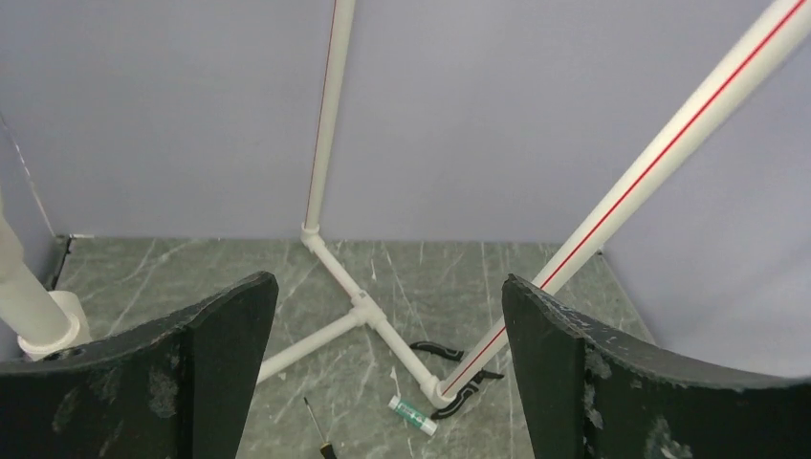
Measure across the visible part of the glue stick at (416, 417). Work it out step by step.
Physical span ≈ 7.9 cm
Opposite edges: (391, 400), (434, 430)
Span in pixels = √((434 − 391)² + (430 − 400)²) = 52 px
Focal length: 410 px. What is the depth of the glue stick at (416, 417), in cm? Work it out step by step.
Distance = focal length × physical span ÷ span in pixels = 410 × 7.9 ÷ 52 = 62.3 cm
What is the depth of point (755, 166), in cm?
77.6
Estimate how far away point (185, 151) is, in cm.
61.8
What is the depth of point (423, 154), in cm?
72.6
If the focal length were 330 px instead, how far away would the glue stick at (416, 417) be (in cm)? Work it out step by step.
Distance = focal length × physical span ÷ span in pixels = 330 × 7.9 ÷ 52 = 50.1 cm
